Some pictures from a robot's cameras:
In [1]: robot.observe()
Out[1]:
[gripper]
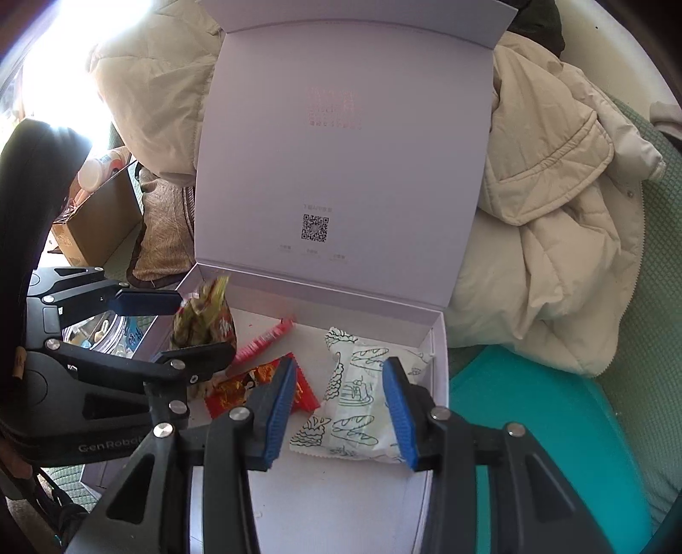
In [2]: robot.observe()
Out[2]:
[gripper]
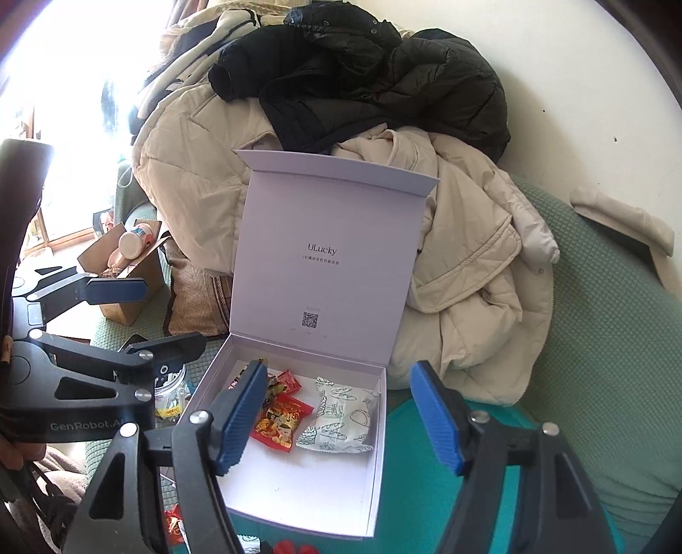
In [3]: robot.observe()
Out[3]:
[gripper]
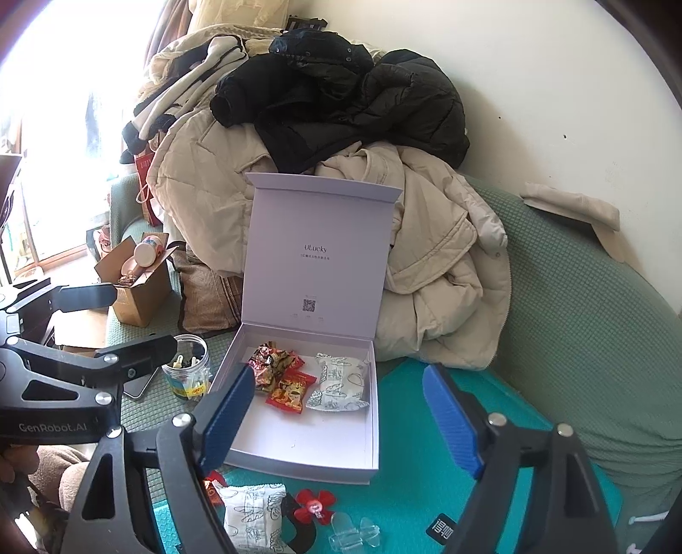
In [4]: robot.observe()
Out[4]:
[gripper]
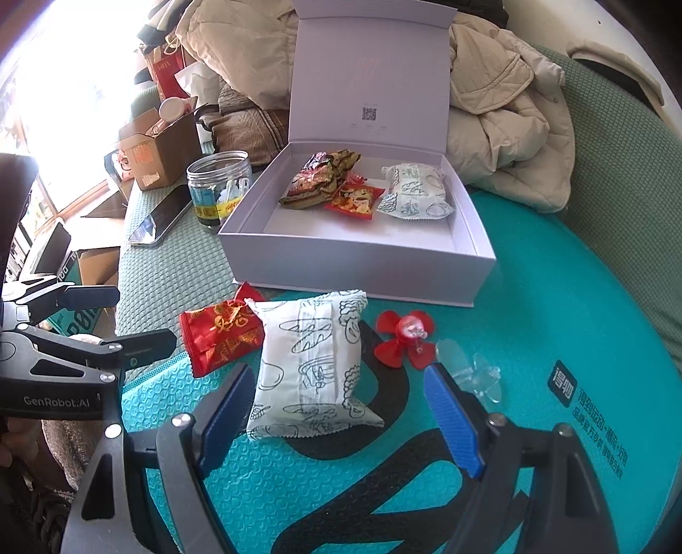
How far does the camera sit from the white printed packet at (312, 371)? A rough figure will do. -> The white printed packet at (312, 371) lies at roughly 6 inches from the camera.
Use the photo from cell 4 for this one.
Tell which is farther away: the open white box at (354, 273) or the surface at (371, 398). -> Of the open white box at (354, 273) and the surface at (371, 398), the one farther from the camera is the open white box at (354, 273).
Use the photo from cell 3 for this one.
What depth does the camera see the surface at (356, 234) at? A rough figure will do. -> By my estimate, the surface at (356, 234) is 16 inches from the camera.
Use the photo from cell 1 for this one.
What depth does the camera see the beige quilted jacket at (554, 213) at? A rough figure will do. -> From the lens, the beige quilted jacket at (554, 213) is about 7 inches away.
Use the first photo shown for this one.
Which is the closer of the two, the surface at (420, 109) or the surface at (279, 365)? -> Between the surface at (420, 109) and the surface at (279, 365), the one more in the foreground is the surface at (279, 365).
